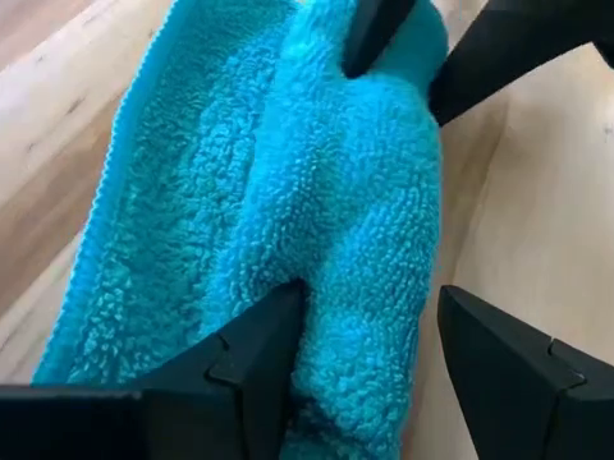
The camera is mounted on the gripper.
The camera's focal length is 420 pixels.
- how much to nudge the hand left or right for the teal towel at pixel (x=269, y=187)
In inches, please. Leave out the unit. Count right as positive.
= -1.1
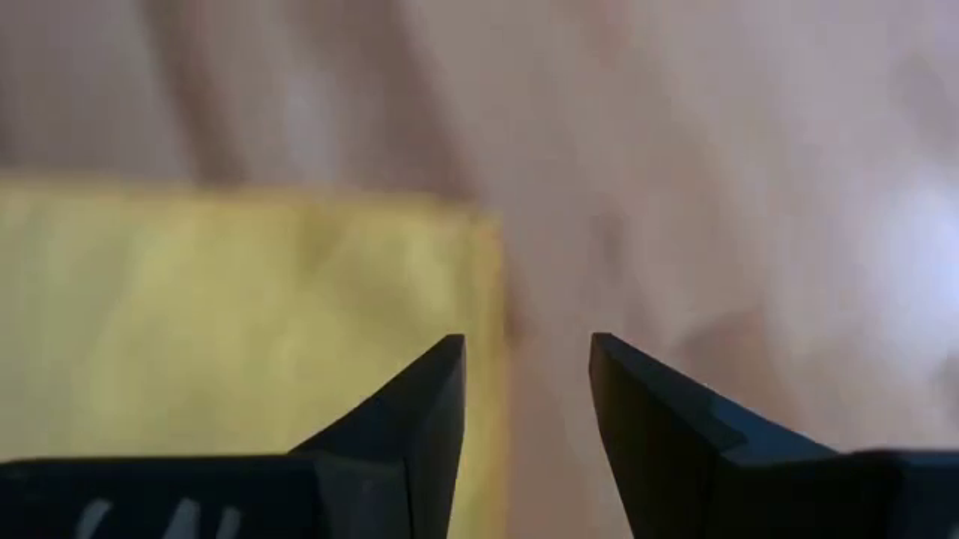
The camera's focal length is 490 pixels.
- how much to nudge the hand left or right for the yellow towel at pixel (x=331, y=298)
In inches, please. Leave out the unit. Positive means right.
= -2.2
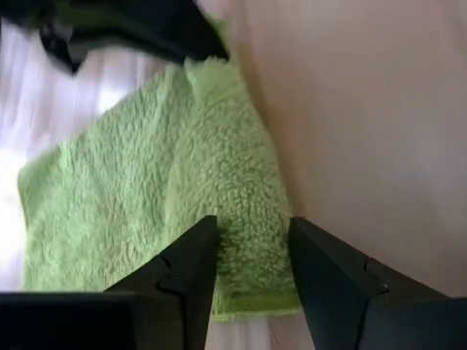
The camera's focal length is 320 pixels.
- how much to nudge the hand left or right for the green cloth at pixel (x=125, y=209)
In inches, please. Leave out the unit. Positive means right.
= -2.6
